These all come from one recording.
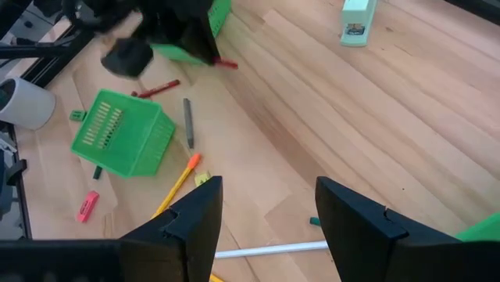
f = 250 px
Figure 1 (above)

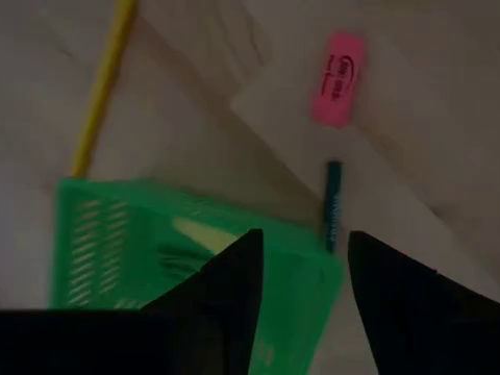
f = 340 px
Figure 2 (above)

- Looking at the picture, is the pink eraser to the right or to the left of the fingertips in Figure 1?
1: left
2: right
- 1
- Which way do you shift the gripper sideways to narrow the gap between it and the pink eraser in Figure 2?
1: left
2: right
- 2
